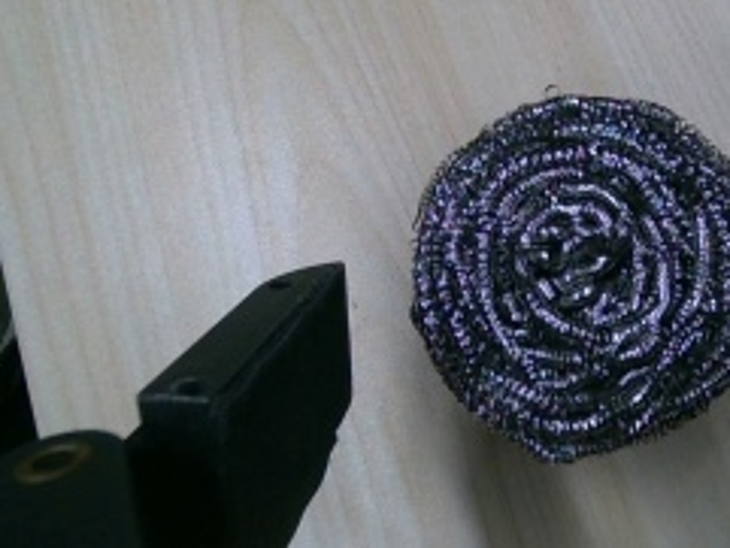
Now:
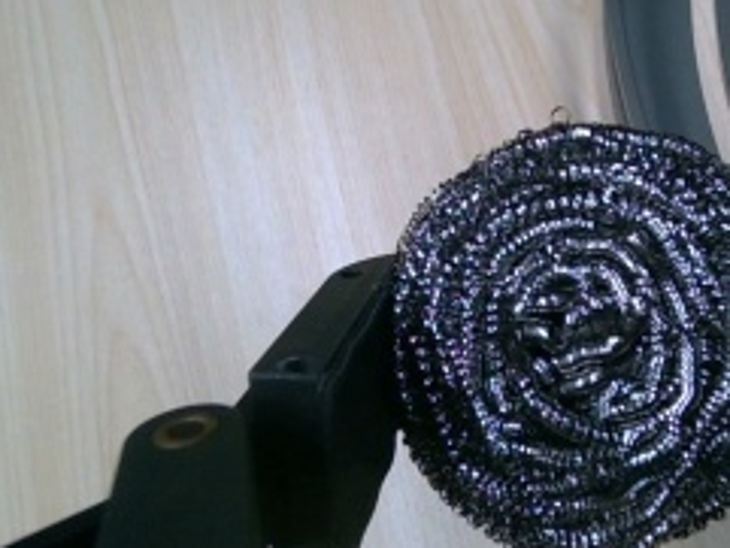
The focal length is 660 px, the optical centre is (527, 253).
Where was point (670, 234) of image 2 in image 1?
moved
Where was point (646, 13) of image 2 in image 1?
out of view
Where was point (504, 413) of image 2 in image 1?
moved
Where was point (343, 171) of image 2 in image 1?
out of view
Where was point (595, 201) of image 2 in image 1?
moved
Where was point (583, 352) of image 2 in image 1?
moved
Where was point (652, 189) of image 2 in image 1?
moved
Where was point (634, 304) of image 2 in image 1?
moved
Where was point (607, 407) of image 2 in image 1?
moved
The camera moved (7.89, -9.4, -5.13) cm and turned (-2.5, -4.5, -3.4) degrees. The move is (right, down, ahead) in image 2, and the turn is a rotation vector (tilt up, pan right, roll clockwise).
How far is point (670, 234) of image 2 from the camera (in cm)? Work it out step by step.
In image 1: it moved, so can't triangulate
Depth ≈ 7.0 cm
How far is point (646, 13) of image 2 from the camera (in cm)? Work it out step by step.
In image 1: out of view, so can't triangulate
Depth ≈ 20.2 cm
